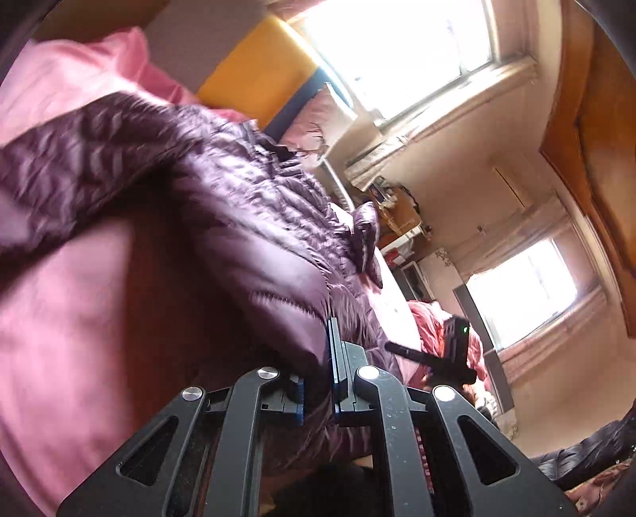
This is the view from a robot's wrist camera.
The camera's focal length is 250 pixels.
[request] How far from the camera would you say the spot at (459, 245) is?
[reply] 307 cm
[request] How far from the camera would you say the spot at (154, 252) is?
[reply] 19 cm
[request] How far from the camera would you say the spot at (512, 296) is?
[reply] 255 cm
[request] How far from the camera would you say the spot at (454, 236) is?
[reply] 308 cm
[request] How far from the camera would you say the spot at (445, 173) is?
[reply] 257 cm
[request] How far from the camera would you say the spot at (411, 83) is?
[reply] 146 cm
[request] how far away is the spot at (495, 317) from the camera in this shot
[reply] 266 cm
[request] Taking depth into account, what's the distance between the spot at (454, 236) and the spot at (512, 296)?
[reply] 123 cm
